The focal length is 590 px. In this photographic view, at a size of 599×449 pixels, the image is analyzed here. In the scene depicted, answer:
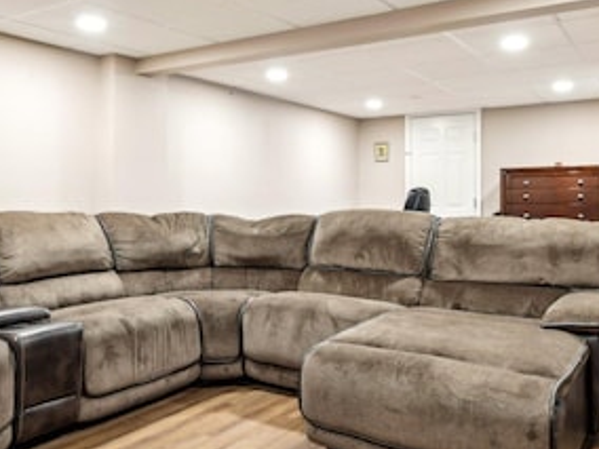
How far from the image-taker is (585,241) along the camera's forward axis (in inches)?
123

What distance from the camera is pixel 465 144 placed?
7418mm

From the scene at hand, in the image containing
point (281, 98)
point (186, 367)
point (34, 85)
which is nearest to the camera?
point (186, 367)

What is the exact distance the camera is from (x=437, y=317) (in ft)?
9.95

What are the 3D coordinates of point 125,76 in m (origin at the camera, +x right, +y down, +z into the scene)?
(-1.40, -1.19, 4.62)

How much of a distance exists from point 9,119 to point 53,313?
1605 millimetres

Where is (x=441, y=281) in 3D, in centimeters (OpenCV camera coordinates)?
(84, 33, 353)

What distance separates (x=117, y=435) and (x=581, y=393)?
2114mm

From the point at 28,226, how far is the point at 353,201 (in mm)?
5443

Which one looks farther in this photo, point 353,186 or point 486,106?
point 353,186

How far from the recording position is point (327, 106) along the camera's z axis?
714cm

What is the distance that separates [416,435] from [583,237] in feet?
5.03

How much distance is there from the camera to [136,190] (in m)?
4.71

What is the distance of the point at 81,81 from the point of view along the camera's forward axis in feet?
14.6

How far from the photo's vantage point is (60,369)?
2.78 metres

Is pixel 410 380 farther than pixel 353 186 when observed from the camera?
No

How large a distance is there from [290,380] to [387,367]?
1.23 m

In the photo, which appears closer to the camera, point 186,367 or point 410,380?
point 410,380

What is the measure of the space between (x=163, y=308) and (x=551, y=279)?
2.14 meters

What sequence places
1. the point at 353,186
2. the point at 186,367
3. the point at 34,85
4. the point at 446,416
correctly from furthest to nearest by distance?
the point at 353,186 → the point at 34,85 → the point at 186,367 → the point at 446,416

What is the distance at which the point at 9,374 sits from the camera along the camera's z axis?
2.56 m

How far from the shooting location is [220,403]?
3359 millimetres

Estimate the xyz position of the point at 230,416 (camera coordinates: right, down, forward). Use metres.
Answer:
(-0.37, 1.00, 3.16)
